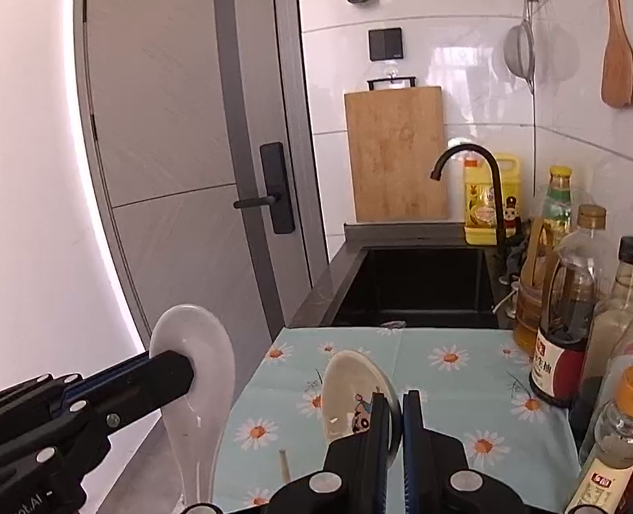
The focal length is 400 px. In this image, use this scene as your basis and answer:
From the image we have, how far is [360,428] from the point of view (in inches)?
5.25

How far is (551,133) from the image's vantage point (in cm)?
72.6

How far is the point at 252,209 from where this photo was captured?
1254 millimetres

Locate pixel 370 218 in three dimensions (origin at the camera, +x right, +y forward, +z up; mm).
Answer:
(147, 1103, 109)

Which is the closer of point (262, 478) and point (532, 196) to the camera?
point (262, 478)

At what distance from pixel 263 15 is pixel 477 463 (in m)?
1.18

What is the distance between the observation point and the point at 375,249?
1062 millimetres

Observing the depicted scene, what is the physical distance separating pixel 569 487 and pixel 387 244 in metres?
0.82

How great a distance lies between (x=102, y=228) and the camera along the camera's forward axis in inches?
57.93

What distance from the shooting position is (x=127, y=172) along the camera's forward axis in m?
1.34

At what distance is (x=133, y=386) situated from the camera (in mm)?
129

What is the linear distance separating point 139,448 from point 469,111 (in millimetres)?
1900

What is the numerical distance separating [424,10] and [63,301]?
59.89 inches

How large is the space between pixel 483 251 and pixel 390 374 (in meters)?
0.53

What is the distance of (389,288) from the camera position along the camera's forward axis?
1.08 m

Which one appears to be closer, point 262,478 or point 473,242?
point 262,478

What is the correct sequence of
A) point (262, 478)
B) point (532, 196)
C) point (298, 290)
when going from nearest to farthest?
point (262, 478) < point (532, 196) < point (298, 290)

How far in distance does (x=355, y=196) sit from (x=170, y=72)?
0.76 metres

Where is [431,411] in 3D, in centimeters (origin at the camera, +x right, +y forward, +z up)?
(14.5, 47.1, -20.0)

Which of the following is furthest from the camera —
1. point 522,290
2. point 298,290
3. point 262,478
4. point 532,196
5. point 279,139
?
point 298,290

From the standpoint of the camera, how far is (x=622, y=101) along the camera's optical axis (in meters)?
0.34

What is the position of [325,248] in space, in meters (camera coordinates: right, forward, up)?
(0.028, 1.221, 0.026)

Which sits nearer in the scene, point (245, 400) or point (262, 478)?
point (262, 478)
